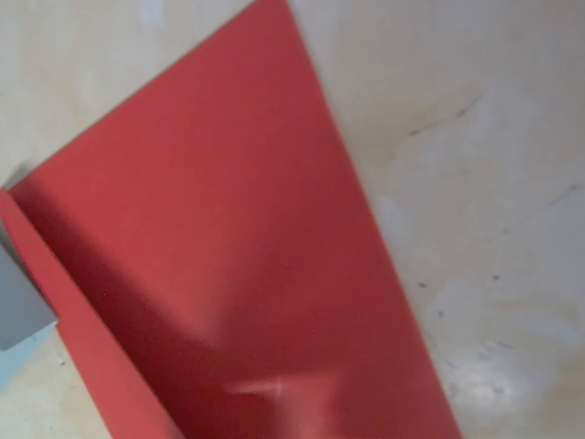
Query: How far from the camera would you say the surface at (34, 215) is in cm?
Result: Maybe 10.8 cm.
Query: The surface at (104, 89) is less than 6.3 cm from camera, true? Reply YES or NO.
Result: NO
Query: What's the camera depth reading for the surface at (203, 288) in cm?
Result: That's 10.2 cm.
